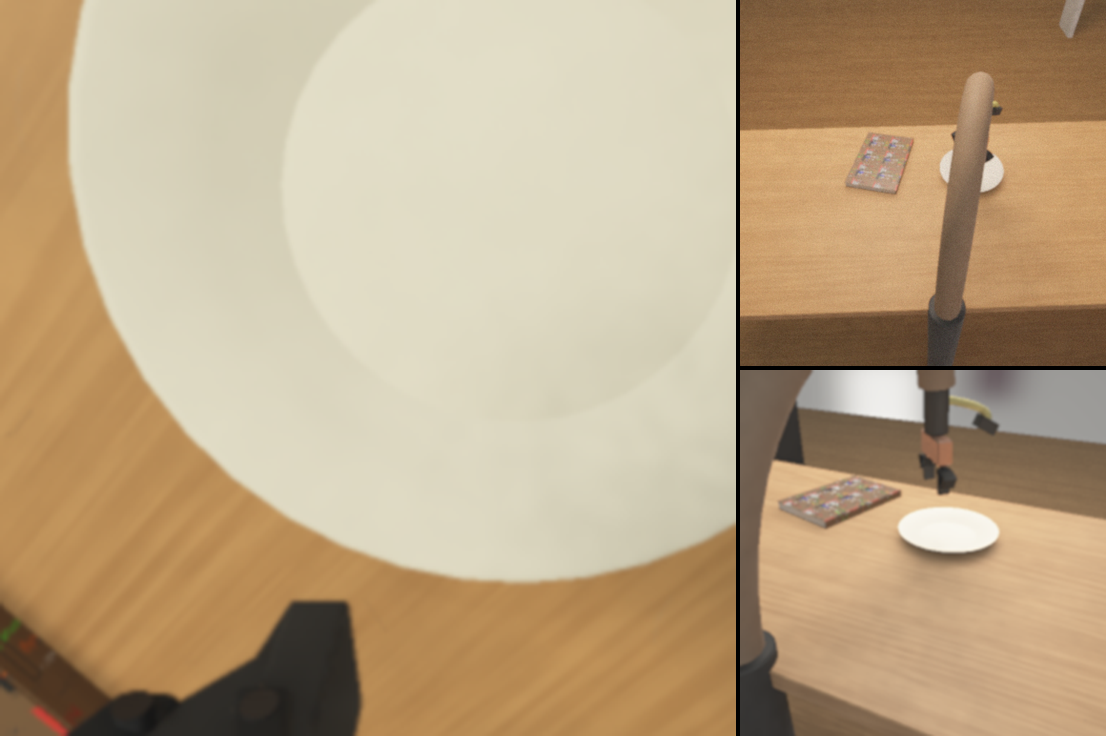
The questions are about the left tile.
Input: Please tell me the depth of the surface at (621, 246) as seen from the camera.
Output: 20.5 centimetres from the camera.
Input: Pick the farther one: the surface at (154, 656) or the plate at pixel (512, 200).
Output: Looks like the surface at (154, 656).
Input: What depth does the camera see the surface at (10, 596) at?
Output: Roughly 29.9 centimetres from the viewpoint.
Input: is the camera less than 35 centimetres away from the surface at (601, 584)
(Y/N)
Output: Y
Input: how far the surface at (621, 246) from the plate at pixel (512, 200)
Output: Close to 3.0 centimetres.
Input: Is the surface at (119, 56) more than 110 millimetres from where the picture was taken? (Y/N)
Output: Y
